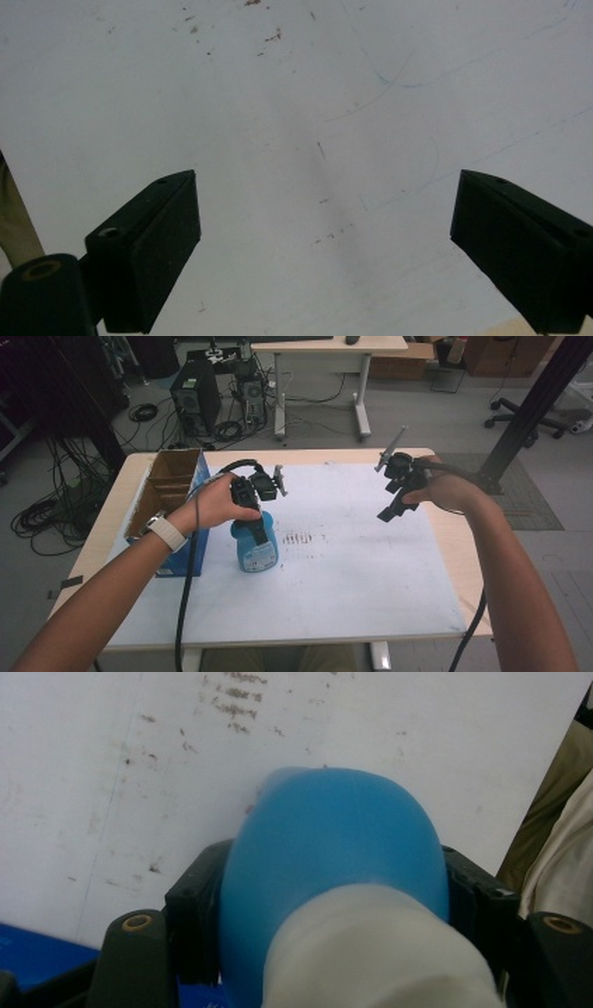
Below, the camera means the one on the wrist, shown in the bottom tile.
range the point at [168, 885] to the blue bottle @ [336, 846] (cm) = 18
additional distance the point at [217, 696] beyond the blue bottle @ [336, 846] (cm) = 13
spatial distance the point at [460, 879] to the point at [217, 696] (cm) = 19
